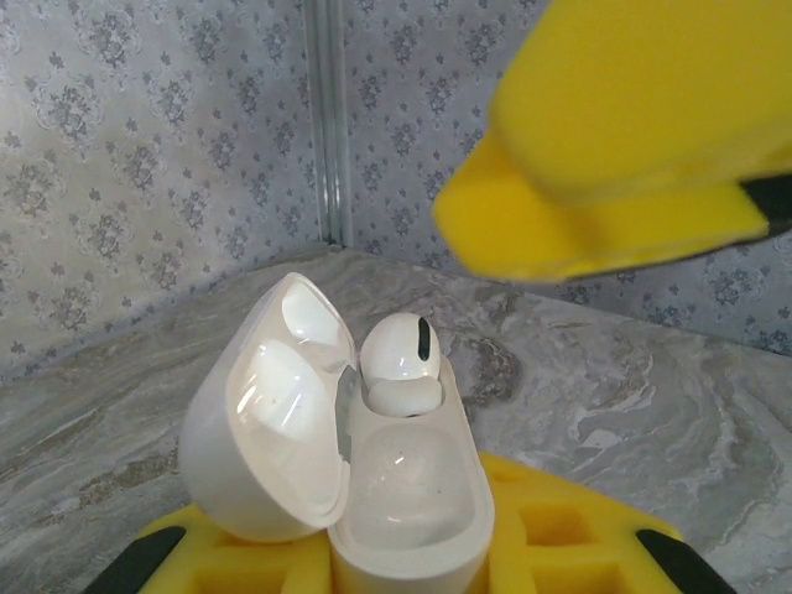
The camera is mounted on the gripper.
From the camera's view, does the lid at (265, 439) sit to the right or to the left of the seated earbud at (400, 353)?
Left.

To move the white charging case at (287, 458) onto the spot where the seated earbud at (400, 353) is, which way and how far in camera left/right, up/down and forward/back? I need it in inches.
Right: 0.5 inches, up: 0.4 inches and forward: 0.9 inches.

